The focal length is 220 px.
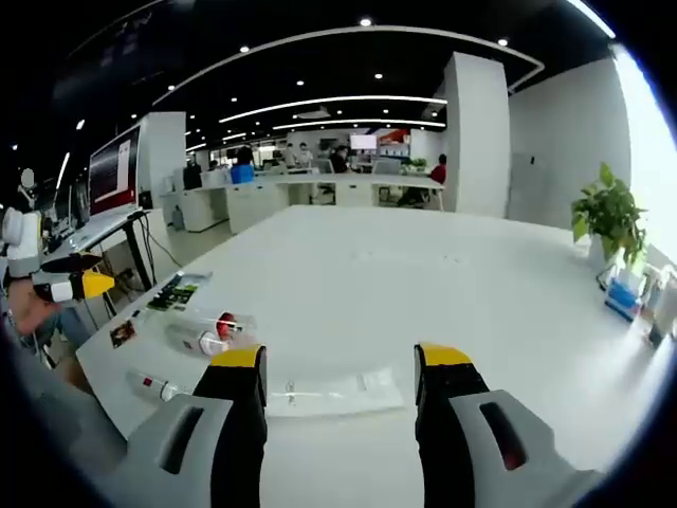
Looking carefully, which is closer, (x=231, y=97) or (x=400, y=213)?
(x=400, y=213)

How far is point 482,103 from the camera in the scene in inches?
70.27

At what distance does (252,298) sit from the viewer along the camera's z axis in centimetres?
39.3

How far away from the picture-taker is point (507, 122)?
1.78 m

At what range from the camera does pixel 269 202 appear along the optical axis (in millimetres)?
2725

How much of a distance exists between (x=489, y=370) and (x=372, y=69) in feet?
14.97

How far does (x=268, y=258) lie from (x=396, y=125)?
5.58 metres

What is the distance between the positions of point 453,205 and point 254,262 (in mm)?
2639

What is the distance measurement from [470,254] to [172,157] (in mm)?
4763

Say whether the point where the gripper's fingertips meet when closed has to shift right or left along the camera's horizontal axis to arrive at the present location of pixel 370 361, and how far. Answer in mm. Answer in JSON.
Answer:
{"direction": "right", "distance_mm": 28}

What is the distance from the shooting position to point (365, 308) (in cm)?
36.7

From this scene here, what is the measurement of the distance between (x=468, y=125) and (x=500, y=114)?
19.88 inches

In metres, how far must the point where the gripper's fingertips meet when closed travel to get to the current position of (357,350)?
0.17

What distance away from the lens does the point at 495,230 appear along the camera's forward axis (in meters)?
0.76

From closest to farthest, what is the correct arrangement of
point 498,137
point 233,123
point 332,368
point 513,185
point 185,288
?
1. point 332,368
2. point 185,288
3. point 498,137
4. point 513,185
5. point 233,123

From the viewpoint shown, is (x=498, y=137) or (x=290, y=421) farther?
(x=498, y=137)

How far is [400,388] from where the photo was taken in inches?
8.55

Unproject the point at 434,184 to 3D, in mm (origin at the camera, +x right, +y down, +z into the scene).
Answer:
(1039, -721, 2261)

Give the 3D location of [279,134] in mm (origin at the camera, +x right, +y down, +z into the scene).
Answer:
(-1609, -3033, 5217)

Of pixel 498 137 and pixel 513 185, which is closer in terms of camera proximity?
pixel 498 137

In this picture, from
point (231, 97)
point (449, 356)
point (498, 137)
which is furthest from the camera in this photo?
point (231, 97)

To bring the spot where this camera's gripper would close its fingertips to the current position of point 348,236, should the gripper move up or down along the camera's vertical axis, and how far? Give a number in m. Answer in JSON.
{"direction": "up", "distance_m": 0.096}

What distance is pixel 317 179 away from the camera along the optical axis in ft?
8.83

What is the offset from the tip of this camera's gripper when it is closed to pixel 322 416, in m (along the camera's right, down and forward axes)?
(-0.031, 0.121, 0.060)

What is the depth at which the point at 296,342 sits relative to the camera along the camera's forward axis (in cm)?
29.4

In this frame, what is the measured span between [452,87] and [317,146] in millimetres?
3876

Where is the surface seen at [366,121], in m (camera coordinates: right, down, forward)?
(0.649, -3.222, 4.935)
